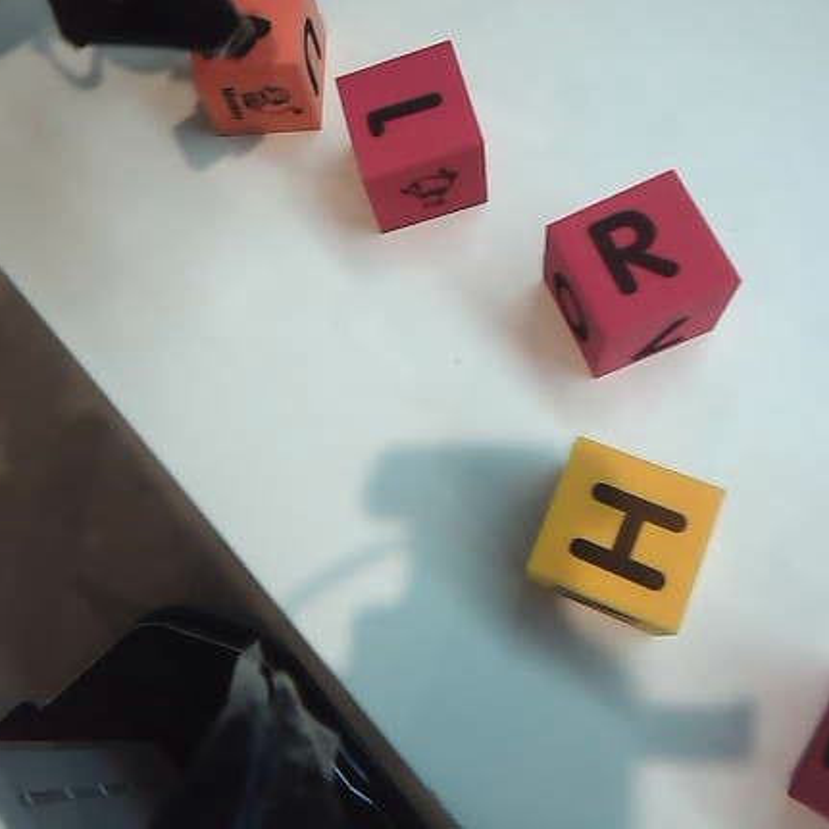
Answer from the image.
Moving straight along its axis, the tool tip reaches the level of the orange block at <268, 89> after 330 mm.
